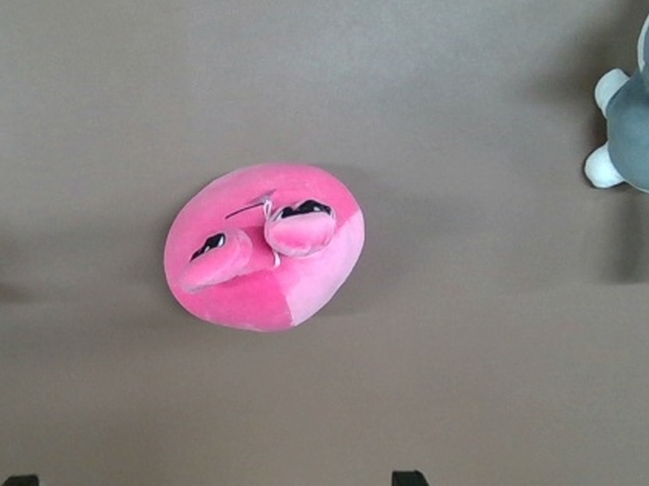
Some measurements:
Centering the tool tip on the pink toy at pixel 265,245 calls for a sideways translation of 2.0 cm to the right.
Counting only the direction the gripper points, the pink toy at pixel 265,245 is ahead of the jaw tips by 30.9 cm.
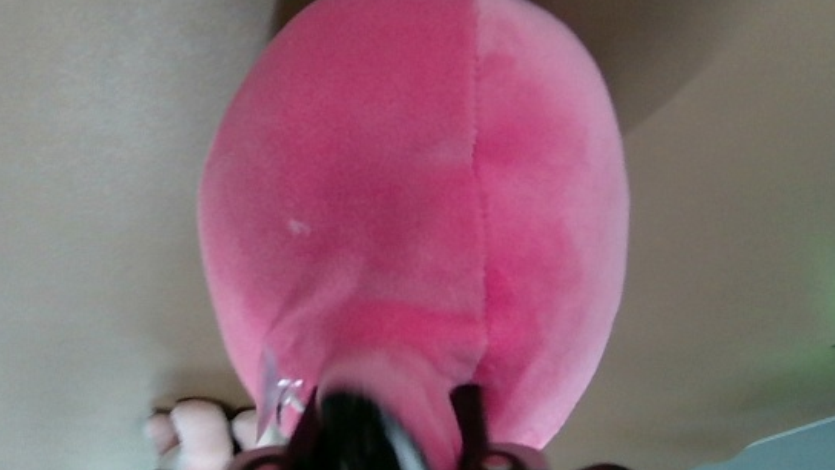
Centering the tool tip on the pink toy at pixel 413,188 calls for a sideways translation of 0.5 cm to the right.
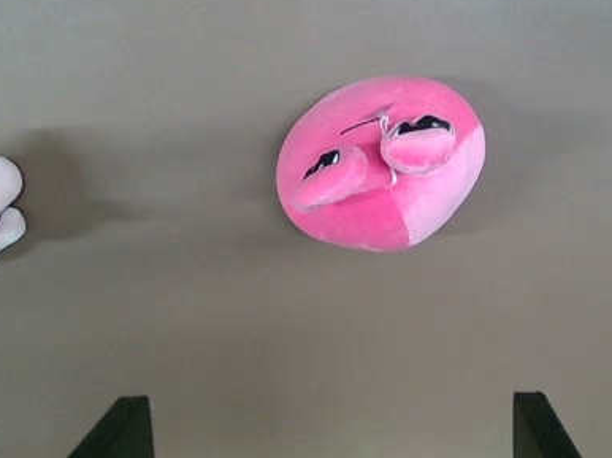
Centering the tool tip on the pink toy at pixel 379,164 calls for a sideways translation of 1.7 cm to the right.
